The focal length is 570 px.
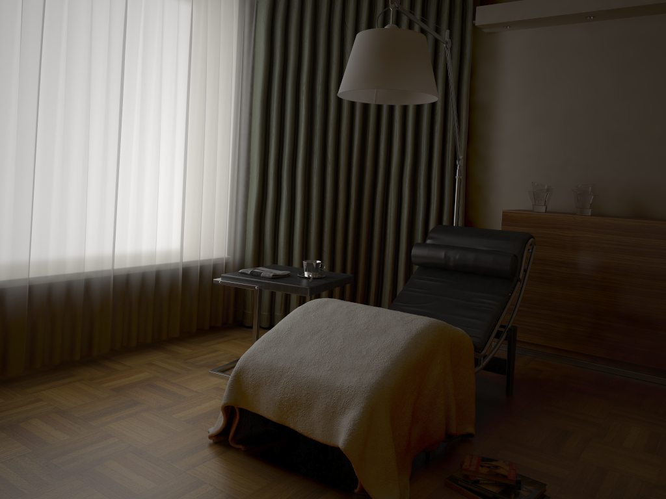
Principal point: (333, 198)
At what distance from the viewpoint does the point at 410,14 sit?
2724 mm

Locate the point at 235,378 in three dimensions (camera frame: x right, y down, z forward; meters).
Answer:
(-0.36, 0.66, 2.10)

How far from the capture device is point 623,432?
2.50 metres

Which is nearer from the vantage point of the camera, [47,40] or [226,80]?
[47,40]

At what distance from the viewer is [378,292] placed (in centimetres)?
414

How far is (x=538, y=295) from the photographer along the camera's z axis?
3.55m

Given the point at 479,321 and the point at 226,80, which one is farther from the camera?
the point at 226,80

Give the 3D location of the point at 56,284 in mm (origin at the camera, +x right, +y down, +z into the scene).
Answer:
(-1372, 429, 2847)

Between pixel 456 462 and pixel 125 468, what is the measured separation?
1183mm

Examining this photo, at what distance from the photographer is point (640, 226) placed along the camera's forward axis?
127 inches

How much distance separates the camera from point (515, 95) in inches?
161

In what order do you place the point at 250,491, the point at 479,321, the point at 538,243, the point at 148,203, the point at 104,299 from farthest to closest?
the point at 538,243, the point at 148,203, the point at 104,299, the point at 479,321, the point at 250,491

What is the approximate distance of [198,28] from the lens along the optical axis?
3491mm

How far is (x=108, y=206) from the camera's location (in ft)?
10.0

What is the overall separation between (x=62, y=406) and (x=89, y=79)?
1.56m

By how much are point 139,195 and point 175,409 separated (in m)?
1.24

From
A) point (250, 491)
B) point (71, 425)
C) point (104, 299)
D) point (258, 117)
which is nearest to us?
point (250, 491)

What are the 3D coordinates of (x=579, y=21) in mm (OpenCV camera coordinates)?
(1634, -1167, 3803)

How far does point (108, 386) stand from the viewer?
8.88 feet

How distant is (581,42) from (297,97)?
1.93 metres

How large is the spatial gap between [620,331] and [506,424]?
1191 millimetres

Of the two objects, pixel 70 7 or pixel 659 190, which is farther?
pixel 659 190

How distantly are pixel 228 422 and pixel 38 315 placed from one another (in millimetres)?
1195
